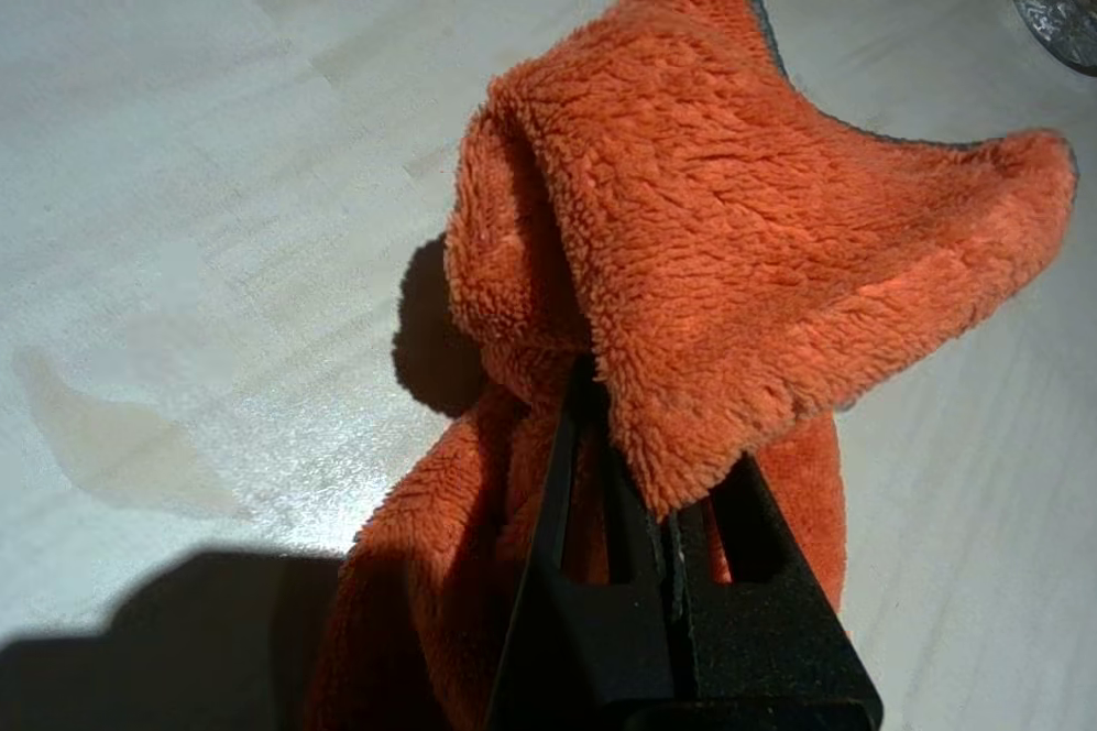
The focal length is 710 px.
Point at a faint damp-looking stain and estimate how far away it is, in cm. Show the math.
Position in the image: (127, 455)
Edge pixels: (28, 402), (243, 517)
Size in pixels = √((243 - 28)² + (517 - 402)²) = 244 px
Actual size ≈ 4.7 cm
Distance = focal length × actual size / size in pixels = 710 × 4.7 / 244 = 13.7 cm
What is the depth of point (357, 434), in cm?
16.0
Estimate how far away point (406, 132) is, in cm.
19.2
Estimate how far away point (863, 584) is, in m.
0.200
